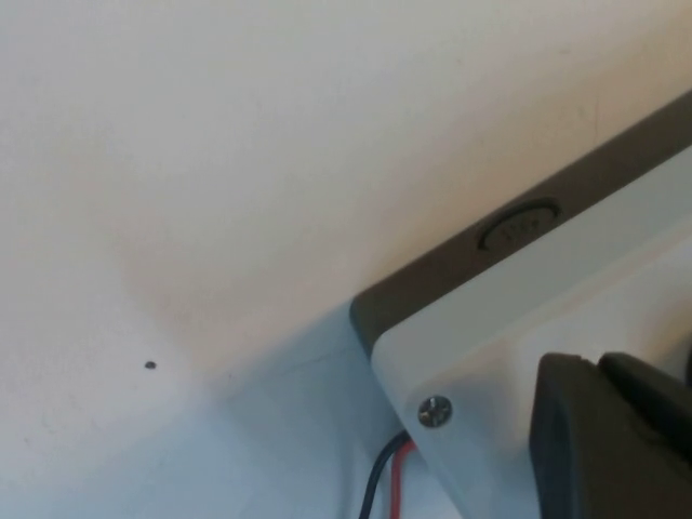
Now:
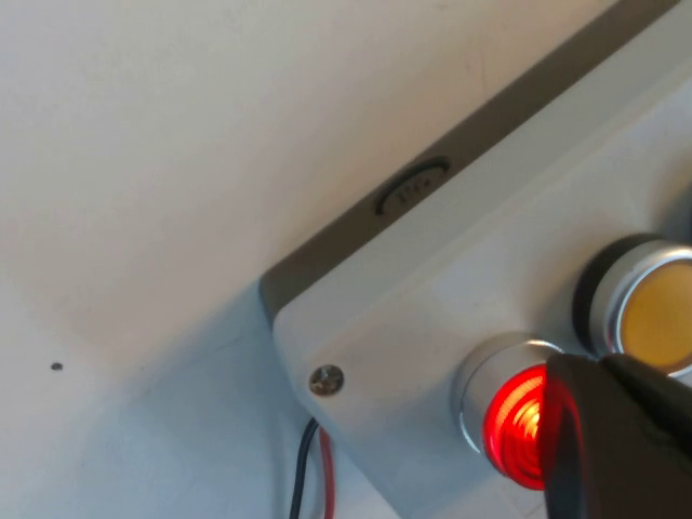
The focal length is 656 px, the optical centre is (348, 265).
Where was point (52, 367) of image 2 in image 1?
[146, 365]
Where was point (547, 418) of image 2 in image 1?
on the gripper
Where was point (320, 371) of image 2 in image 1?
[429, 401]
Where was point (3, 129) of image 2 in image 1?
[131, 132]
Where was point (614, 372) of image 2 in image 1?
on the gripper
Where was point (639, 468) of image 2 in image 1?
on the gripper
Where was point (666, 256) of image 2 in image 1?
out of view
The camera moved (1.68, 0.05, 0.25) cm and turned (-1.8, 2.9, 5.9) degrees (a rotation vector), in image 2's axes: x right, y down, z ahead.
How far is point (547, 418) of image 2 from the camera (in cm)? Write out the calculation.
Same point in image 1: it moves with the camera, so can't triangulate
Estimated depth ≈ 11.3 cm
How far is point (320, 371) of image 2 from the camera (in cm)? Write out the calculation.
Same point in image 1: (429, 401)
Lens distortion: small
Corrected for the turn = (429, 401) rotated by (1.8, -2.9, -5.9) degrees = (407, 372)
Disparity in x = 407 − 320 = 87 px
Pixels from centre = 407 − 348 = 59 px
Depth = (focal length × move right − pixels from centre × move ahead) / disparity = (656 × 1.68 − 59 × 0.25) / 87 = (1102.08 − 14.75) / 87 = 1087.33 / 87 = 12.5 cm
